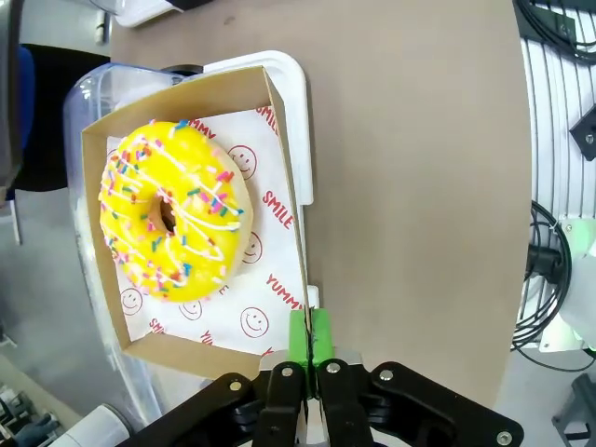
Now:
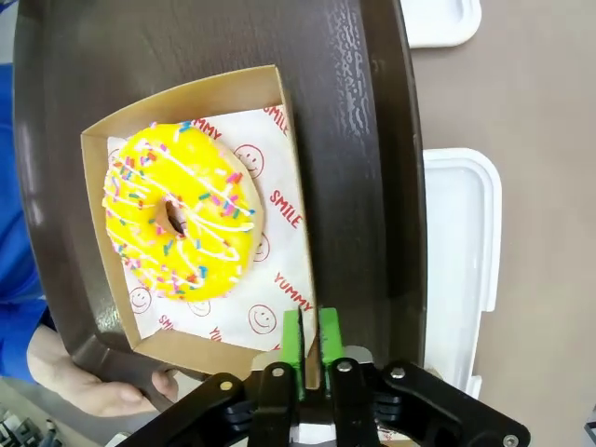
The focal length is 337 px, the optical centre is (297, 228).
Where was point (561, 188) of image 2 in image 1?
[387, 82]
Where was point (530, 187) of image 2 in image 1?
[349, 83]
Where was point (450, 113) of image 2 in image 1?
[271, 30]
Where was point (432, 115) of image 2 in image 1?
[256, 34]
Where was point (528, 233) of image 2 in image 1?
[352, 128]
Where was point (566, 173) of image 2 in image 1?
[393, 68]
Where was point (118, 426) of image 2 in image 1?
[102, 399]
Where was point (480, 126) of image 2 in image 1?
[296, 36]
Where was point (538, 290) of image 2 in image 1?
[375, 192]
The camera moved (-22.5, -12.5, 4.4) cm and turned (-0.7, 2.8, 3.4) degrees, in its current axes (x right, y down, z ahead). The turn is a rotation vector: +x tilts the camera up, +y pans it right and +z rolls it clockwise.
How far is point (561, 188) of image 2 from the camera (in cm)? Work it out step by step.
Match in image 1: (387, 82)
Lens distortion: too large to triangulate
Estimated depth ~ 29.7 cm
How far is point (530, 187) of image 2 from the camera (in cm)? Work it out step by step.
Match in image 1: (349, 83)
Lens distortion: too large to triangulate
Estimated depth ~ 30.8 cm
